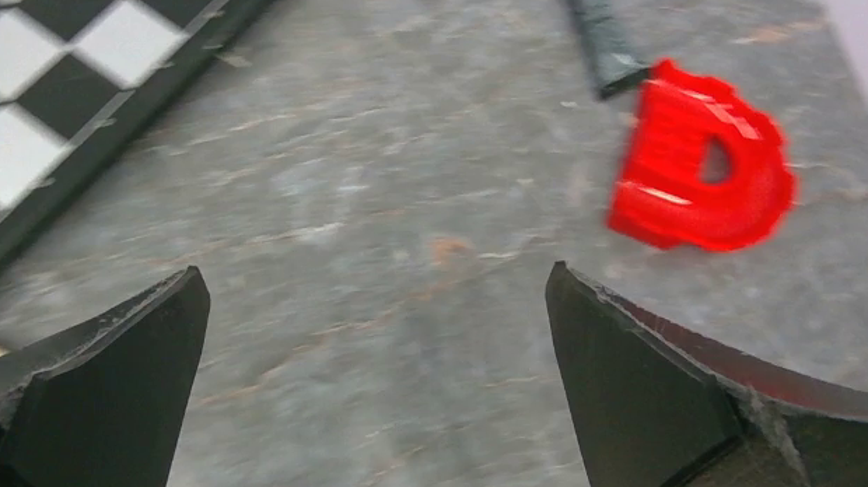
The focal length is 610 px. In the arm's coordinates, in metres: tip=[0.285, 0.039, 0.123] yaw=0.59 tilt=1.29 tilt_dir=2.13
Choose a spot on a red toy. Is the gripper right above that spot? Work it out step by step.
Red toy: pixel (702, 156)
Where the gripper would land: (347, 359)
Offset right in the image ≈ 0.166 m
Offset up in the image ≈ 0.096 m
Image right, in the arm's axes = (cos(yaw), sin(yaw)) = (cos(0.59), sin(0.59)) = (0.831, 0.556)
Image up, in the arm's axes = (-sin(yaw), cos(yaw)) = (-0.556, 0.831)
Move = offset right * image right + offset up * image up = 0.166 * (0.831, 0.556) + 0.096 * (-0.556, 0.831) = (0.085, 0.172) m
Goal = tip + move = (0.285, 0.039) + (0.085, 0.172) = (0.370, 0.211) m
Length of the move = sqrt(0.085^2 + 0.172^2) = 0.192 m
Lined up (within 0.02 m)? 0.192 >= 0.02, so no
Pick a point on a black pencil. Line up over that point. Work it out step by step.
Black pencil: pixel (599, 16)
Where the gripper would land: (347, 359)
Offset right in the image ≈ 0.127 m
Offset up in the image ≈ 0.176 m
Image right, in the arm's axes = (cos(yaw), sin(yaw)) = (cos(0.59), sin(0.59)) = (0.831, 0.556)
Image up, in the arm's axes = (-sin(yaw), cos(yaw)) = (-0.556, 0.831)
Move = offset right * image right + offset up * image up = 0.127 * (0.831, 0.556) + 0.176 * (-0.556, 0.831) = (0.008, 0.217) m
Goal = tip + move = (0.285, 0.039) + (0.008, 0.217) = (0.293, 0.256) m
Length of the move = sqrt(0.008^2 + 0.217^2) = 0.217 m
Lined up to begin with (within 0.02 m)? 0.217 >= 0.02, so no
